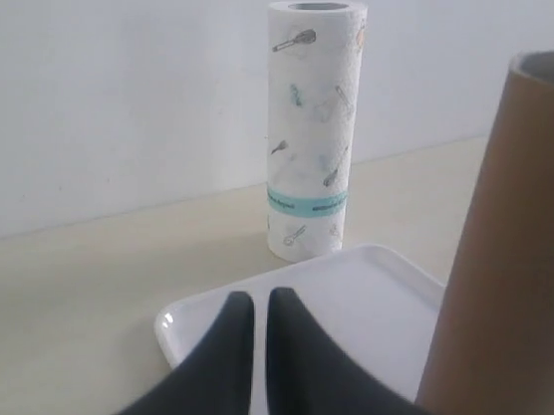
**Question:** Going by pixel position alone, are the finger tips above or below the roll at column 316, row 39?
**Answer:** below

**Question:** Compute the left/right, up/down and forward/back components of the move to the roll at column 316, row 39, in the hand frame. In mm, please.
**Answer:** right 44 / up 66 / forward 320

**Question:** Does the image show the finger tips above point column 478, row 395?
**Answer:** yes

